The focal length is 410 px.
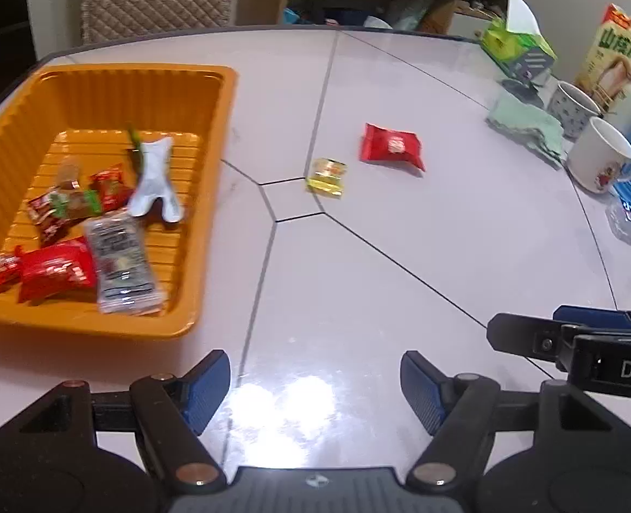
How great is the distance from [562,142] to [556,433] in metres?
0.634

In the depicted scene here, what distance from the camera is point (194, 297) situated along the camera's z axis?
8.25 inches

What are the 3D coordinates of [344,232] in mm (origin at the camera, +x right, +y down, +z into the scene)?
(24, -21, 349)

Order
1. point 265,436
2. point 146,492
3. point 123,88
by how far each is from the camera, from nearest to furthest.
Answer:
1. point 146,492
2. point 265,436
3. point 123,88

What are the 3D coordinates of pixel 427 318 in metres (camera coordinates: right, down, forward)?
(0.089, 0.049, 0.312)

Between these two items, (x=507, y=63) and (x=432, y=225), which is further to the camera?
(x=507, y=63)

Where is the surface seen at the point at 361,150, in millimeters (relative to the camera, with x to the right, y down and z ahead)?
(49, -113, 420)

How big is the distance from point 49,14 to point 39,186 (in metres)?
1.171

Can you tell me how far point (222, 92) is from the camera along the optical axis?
0.328 meters

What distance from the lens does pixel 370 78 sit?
20.67 inches

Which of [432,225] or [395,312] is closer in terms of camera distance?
[395,312]

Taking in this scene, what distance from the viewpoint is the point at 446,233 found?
373mm

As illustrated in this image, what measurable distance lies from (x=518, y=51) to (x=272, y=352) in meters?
0.698

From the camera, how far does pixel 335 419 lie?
253 millimetres

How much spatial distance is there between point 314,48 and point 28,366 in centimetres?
54.8

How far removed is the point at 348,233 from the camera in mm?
349

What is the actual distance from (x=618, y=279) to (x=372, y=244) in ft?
1.067

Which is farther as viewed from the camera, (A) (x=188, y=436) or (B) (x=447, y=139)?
(B) (x=447, y=139)

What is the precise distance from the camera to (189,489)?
0.056 m

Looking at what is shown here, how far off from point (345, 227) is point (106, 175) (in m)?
0.211

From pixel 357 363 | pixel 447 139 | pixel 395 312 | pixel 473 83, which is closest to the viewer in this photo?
pixel 357 363

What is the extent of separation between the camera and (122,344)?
252 mm

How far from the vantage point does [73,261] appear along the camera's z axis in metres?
0.246
